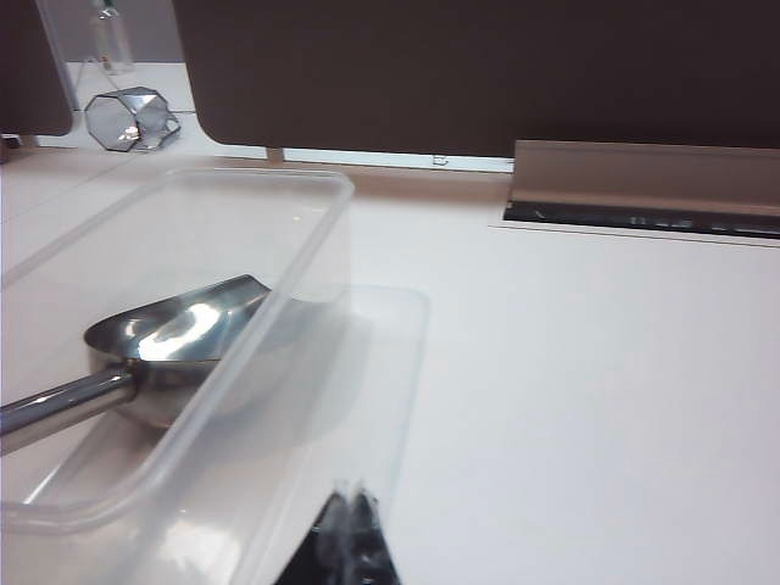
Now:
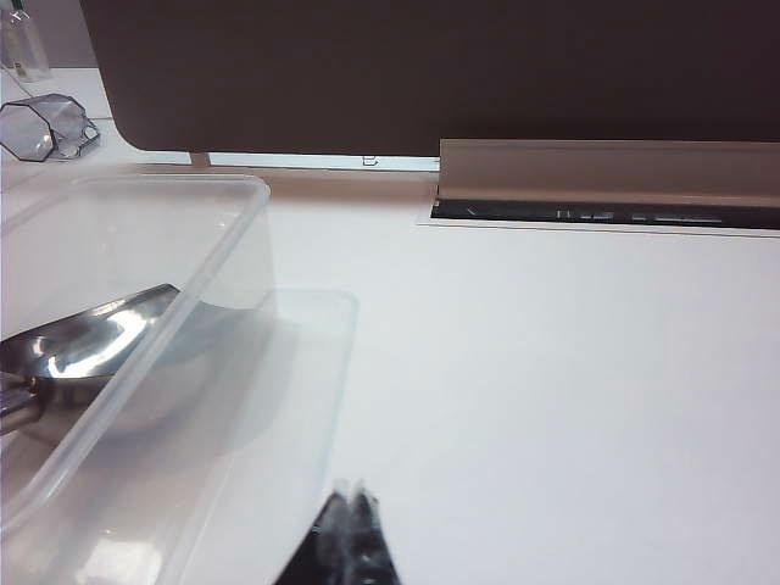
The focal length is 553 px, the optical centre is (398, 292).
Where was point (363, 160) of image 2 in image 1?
[434, 159]
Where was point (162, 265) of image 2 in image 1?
[245, 255]
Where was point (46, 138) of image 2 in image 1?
[132, 129]
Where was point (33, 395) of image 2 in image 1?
[129, 376]
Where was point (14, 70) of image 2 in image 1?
[101, 63]
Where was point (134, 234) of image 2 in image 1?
[219, 225]
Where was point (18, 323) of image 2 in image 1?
[112, 306]
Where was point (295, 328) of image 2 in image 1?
[368, 325]
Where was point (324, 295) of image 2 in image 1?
[397, 293]
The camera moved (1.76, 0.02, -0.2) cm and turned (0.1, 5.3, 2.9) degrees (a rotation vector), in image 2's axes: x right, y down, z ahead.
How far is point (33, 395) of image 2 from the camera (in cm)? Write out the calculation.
Match in image 1: (129, 376)
Lens distortion: small
Corrected for the turn = (129, 376) rotated by (-0.1, -5.3, -2.9) degrees = (67, 397)
Shift in x = 67 − 33 = 34 px
Pixels from centre = 67 − 398 = -331 px
Depth = (focal length × move right − pixels from centre × move ahead) ÷ shift = (553 × 1.76 − (-331) × (-0.2)) ÷ 34 = (973.28 − 66.2) ÷ 34 = 907.08 ÷ 34 = 26.7 cm
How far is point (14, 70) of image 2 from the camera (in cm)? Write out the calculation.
Match in image 1: (101, 63)
Lens distortion: small
Corrected for the turn = (101, 63) rotated by (-0.1, -5.3, -2.9) degrees = (20, 68)
Shift in x = 20 − 14 = 6 px, too small to triangulate
Depth ≈ 114.7 cm
